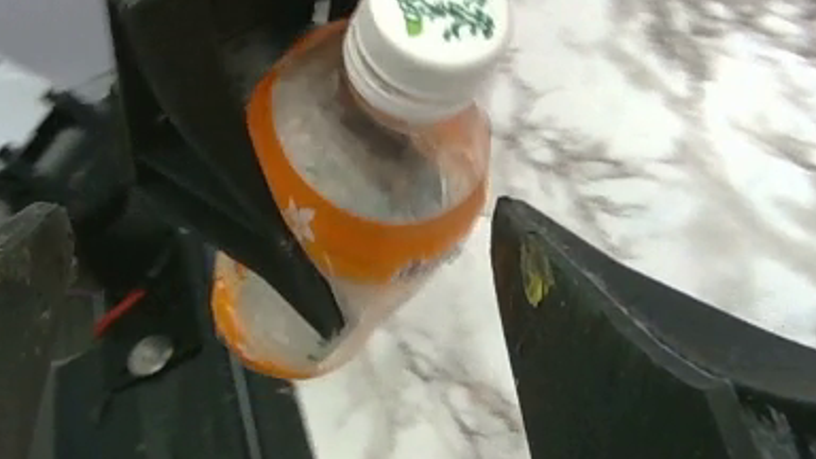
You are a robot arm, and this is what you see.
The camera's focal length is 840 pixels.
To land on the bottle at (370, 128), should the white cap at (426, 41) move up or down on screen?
down
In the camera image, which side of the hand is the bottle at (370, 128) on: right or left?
right
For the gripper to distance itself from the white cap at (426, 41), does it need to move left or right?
left
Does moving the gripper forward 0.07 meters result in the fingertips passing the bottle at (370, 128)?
yes
